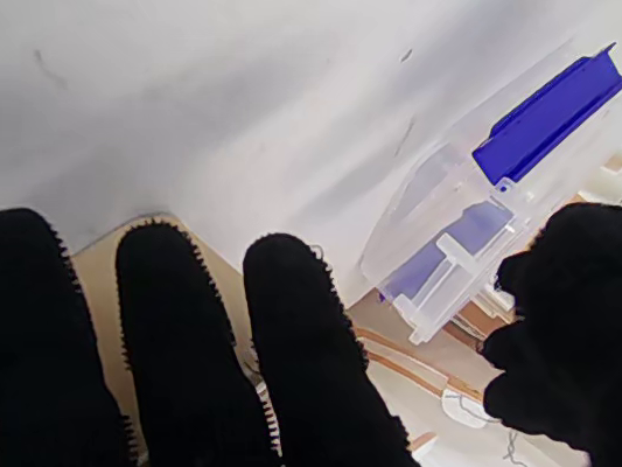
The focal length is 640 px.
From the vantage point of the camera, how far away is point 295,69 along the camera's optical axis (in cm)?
18.6

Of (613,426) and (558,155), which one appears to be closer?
(613,426)

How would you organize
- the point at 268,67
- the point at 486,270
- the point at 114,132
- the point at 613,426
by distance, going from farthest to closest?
1. the point at 486,270
2. the point at 268,67
3. the point at 114,132
4. the point at 613,426

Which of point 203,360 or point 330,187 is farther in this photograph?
point 330,187

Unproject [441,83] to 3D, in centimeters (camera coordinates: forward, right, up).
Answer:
(29.0, 5.7, 6.5)

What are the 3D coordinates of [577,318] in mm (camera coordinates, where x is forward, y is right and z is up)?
(72, 30, -10)

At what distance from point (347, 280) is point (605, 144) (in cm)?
18.5

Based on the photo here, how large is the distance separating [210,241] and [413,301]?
19.3 centimetres

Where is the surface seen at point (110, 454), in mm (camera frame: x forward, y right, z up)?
(91, -30, -33)

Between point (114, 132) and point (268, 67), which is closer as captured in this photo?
point (114, 132)

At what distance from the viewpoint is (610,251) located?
0.07 m

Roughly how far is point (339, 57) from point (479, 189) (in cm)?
16.2

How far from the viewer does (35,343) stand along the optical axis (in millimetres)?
98

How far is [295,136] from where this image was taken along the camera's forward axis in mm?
216

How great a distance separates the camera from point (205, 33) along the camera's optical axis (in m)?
0.15

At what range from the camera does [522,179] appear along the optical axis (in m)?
0.34

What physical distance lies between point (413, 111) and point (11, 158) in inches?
7.72

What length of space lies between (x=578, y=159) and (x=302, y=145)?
23.2cm

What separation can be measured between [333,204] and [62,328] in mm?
197

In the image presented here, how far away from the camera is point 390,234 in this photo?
378 millimetres

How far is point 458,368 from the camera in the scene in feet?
2.06

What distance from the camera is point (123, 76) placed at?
13.4cm

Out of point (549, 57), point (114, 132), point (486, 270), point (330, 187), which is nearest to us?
point (114, 132)
